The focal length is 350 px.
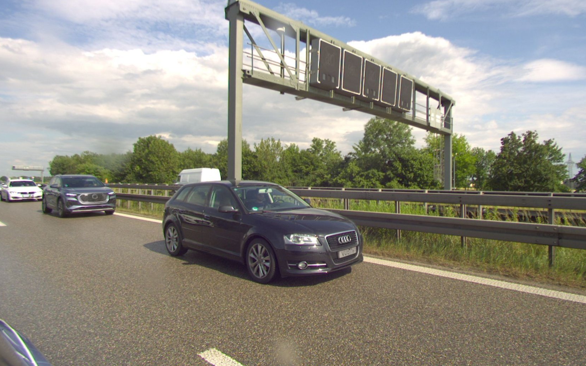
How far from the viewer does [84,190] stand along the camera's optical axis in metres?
14.2

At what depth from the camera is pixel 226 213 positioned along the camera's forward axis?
18.8 ft

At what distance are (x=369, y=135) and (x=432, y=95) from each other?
11.8 meters

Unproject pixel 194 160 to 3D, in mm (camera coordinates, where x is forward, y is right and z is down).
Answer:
(64850, -17788, -4037)

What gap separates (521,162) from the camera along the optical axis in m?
36.5

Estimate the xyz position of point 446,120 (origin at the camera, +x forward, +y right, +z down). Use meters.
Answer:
(27.15, 11.99, -4.75)

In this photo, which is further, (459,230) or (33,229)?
(33,229)

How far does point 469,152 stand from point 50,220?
139ft

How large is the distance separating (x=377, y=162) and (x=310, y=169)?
12849 millimetres

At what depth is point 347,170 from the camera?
128 feet

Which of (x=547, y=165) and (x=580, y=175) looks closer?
(x=547, y=165)

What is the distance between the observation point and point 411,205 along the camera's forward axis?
303 inches

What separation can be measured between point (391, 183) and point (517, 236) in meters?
30.6

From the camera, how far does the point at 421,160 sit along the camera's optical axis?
36.4m

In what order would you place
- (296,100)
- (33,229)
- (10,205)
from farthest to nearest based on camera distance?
(10,205), (296,100), (33,229)

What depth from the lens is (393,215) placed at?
6.92 m

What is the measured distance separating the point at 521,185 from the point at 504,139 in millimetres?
5211

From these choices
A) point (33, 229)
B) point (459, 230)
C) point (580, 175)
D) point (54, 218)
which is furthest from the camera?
point (580, 175)

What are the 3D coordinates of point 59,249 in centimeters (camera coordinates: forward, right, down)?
(762, -485, 134)

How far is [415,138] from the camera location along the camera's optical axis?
1457 inches

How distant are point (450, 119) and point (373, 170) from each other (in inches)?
443

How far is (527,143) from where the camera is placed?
37.2m

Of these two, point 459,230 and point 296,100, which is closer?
point 459,230
